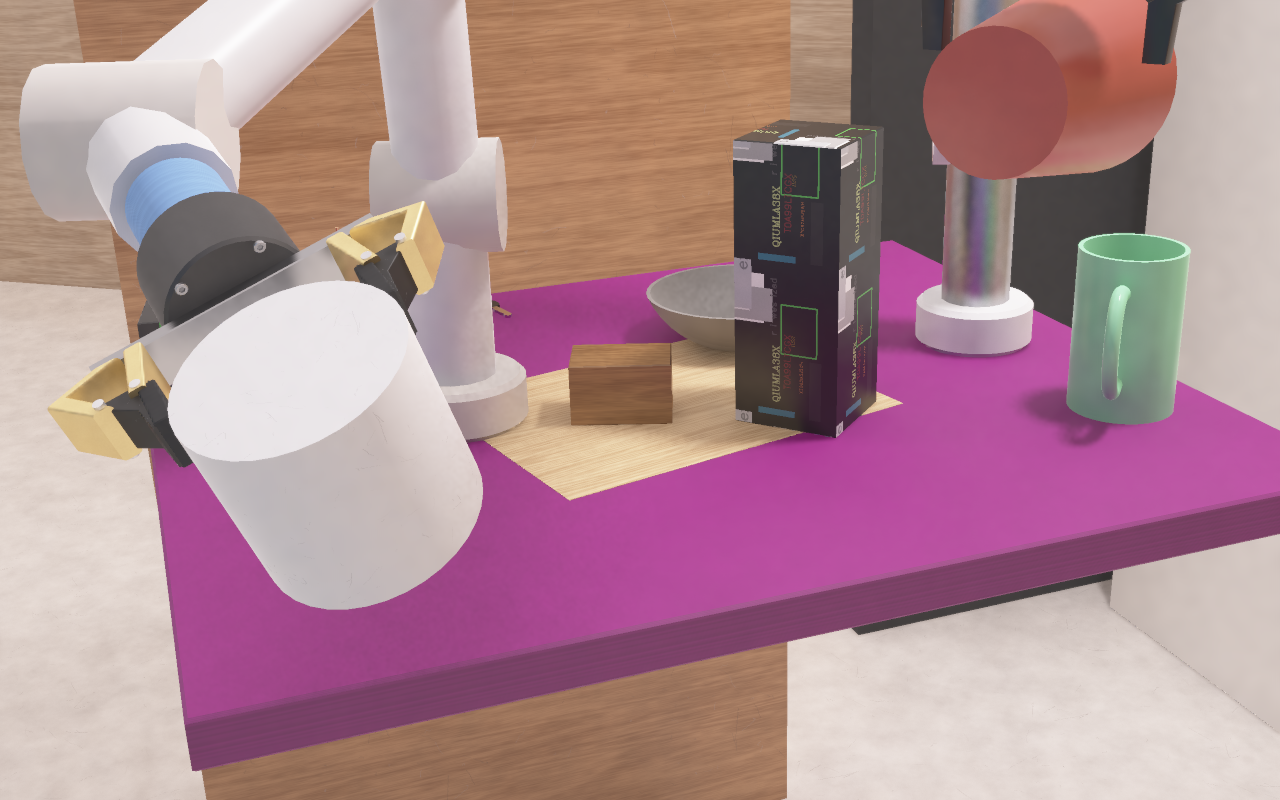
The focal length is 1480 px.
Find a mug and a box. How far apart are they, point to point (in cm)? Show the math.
Mug: pixel (1127, 327), depth ≈ 96.5 cm
Box: pixel (807, 274), depth ≈ 95.1 cm
Offset in the image plane ≈ 21.3 cm
Depth offset = 96.5 − 95.1 = 1.4 cm
Straight-line distance = √(offset in the image plane² + depth offset²) = √(21.3² + 1.4²) = 21.3 cm
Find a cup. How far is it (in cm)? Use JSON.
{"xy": [1048, 90], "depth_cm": 59.3}
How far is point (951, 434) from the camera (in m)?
0.98
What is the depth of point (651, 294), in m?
1.17
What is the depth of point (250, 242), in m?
0.58
